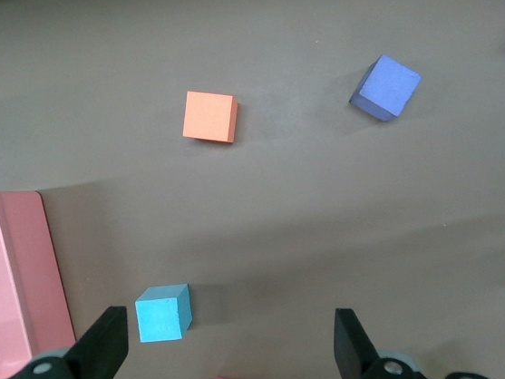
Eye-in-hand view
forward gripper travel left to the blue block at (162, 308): 30.8 centimeters
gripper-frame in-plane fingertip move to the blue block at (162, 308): Left: 11.7 centimeters, then down: 13.8 centimeters
